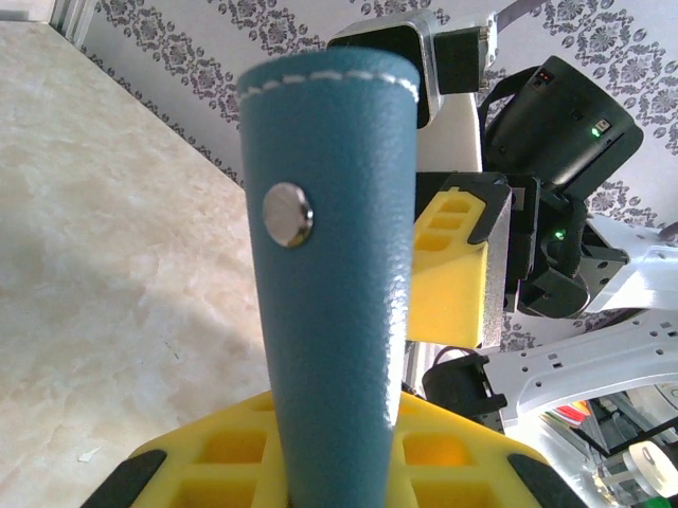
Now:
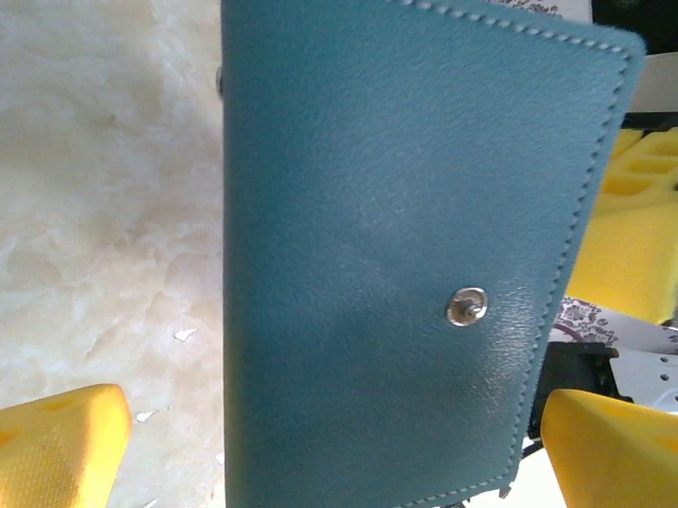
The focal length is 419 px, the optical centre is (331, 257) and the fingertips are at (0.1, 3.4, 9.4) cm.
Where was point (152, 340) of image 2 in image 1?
[55, 469]
